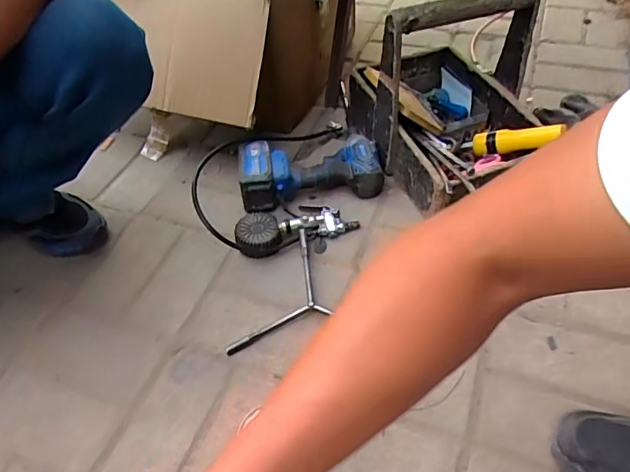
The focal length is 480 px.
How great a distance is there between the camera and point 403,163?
0.81 metres

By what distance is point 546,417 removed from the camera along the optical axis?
0.58 m

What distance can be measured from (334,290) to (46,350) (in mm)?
412

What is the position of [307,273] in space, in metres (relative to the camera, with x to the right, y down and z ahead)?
(-0.011, 0.056, 0.722)

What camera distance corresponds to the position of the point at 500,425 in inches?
22.73

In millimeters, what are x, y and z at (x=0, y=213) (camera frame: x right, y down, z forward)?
(-483, -35, 742)

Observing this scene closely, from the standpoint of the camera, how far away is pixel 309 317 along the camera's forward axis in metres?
0.68

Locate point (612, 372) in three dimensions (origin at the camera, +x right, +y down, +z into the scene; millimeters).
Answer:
(375, 172, 609)

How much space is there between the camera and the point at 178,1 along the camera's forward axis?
31.33 inches

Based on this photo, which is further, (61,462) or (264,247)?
(264,247)

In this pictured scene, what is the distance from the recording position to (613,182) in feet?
0.68

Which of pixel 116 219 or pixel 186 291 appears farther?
pixel 116 219

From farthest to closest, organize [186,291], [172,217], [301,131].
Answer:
[301,131], [172,217], [186,291]

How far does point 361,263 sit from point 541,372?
291 mm

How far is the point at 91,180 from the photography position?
3.193 ft

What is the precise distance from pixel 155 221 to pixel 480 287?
2.188 ft

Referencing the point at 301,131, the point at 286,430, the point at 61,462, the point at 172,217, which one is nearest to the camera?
the point at 286,430

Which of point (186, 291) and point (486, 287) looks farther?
point (186, 291)

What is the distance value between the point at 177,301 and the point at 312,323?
0.21 metres

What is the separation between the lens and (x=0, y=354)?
676mm

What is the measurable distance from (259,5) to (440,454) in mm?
702

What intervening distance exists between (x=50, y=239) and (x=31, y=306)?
0.366 feet

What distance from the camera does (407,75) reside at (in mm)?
974
